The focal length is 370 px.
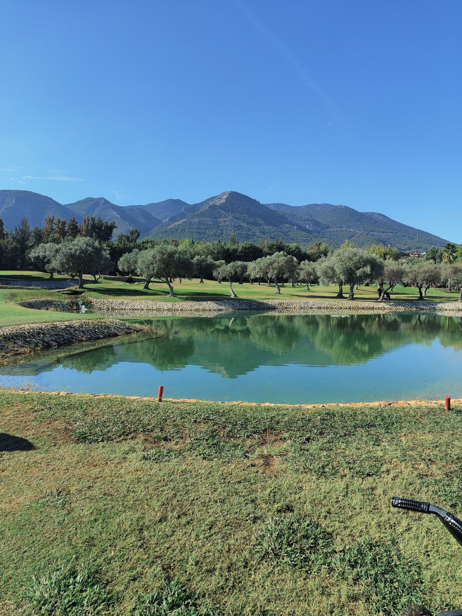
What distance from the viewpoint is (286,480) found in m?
6.60

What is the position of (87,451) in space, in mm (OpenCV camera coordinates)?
(-2993, 2988, 7773)

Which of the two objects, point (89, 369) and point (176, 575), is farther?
point (89, 369)

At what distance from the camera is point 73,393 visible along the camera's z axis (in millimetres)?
13672

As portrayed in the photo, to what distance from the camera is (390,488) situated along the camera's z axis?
6297 mm

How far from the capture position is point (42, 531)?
5.06 meters

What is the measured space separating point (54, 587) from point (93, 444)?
14.0 ft

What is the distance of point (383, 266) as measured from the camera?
213 ft

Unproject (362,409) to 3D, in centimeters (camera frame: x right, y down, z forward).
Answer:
(396, 307, 1127)

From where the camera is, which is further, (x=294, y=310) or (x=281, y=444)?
(x=294, y=310)

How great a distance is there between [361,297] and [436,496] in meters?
73.1

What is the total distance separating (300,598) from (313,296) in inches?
2739

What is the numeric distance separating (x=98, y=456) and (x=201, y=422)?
282 centimetres

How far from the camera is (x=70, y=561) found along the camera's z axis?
4543 millimetres

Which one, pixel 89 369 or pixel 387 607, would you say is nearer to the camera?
pixel 387 607

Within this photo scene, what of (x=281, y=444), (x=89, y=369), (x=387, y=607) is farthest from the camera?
(x=89, y=369)

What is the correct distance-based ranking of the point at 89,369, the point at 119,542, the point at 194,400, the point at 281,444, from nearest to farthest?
the point at 119,542 → the point at 281,444 → the point at 194,400 → the point at 89,369

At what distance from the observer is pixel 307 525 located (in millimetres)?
5312

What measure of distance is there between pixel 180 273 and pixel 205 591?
59420 millimetres

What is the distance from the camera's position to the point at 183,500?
5.87 meters

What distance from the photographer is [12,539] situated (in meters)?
4.87

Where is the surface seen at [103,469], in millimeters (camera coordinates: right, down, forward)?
(-2380, 2998, 6949)

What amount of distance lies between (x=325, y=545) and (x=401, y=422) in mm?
6103
